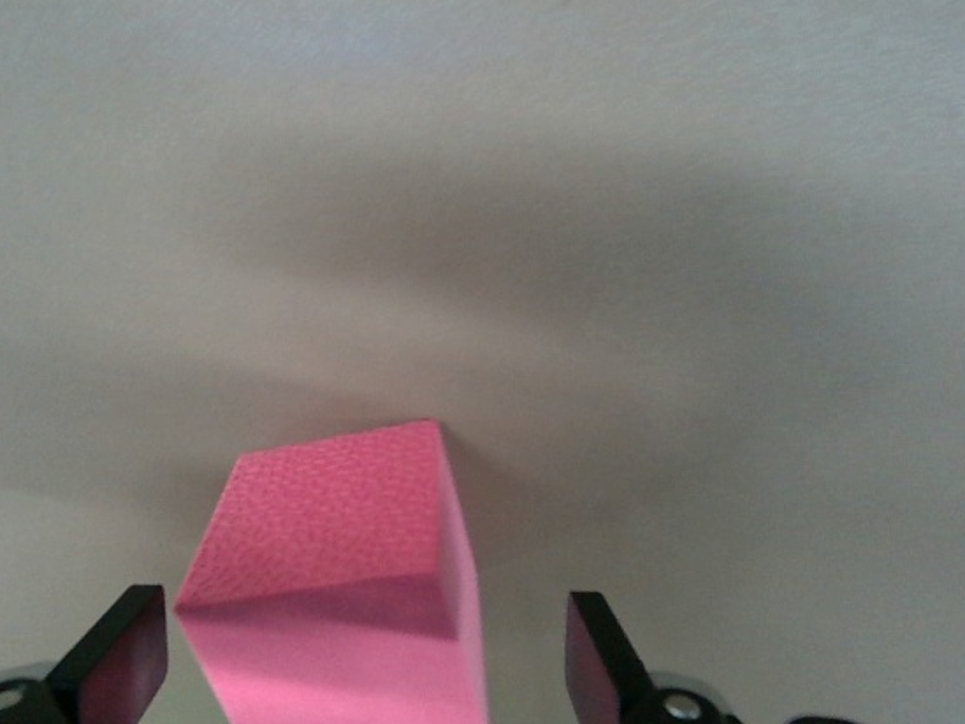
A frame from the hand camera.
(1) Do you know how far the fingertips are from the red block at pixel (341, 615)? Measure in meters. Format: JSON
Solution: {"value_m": 0.03}
